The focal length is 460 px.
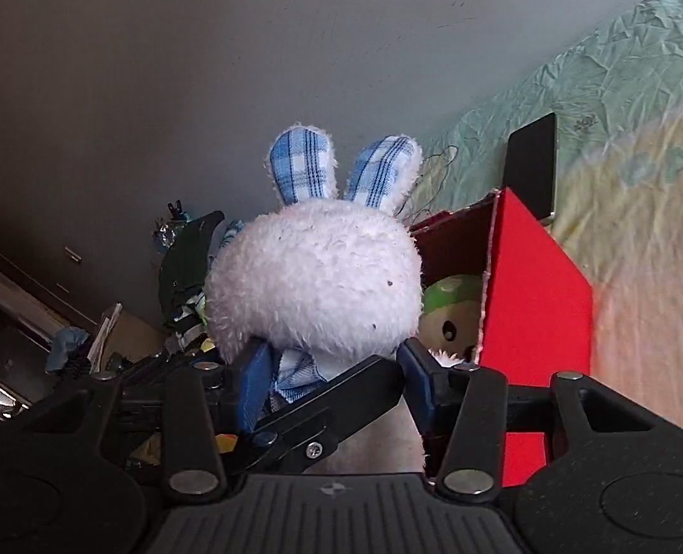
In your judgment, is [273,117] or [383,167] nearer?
[383,167]

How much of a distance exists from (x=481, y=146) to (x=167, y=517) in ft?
2.014

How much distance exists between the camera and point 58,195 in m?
1.325

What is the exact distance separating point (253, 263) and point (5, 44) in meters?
1.169

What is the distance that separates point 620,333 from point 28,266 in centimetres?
256.6

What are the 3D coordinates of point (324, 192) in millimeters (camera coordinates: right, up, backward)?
(-7, 36, -198)

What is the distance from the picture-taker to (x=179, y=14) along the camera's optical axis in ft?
2.199

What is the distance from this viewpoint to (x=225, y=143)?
90.9cm

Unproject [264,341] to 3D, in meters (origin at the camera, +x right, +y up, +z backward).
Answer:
(-0.022, -0.019, -0.132)

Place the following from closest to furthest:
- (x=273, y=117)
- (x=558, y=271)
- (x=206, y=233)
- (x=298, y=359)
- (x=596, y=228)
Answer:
(x=298, y=359) → (x=558, y=271) → (x=596, y=228) → (x=273, y=117) → (x=206, y=233)

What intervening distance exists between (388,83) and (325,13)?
14.9cm

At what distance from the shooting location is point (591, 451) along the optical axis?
6.1cm

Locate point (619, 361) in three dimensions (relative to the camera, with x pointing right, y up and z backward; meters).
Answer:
(0.191, -0.063, -0.281)

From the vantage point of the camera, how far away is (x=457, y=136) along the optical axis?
65.9cm

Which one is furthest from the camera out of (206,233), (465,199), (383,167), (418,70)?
(206,233)

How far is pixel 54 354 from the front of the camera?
1320mm

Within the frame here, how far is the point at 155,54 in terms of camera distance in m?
0.756

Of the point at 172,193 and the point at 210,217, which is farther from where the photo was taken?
the point at 172,193

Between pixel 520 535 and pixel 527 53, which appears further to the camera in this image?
pixel 527 53

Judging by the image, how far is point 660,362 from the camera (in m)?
0.252

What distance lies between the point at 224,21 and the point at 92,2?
11.50 inches

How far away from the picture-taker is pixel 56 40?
776 mm

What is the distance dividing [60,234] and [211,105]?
1.126 metres
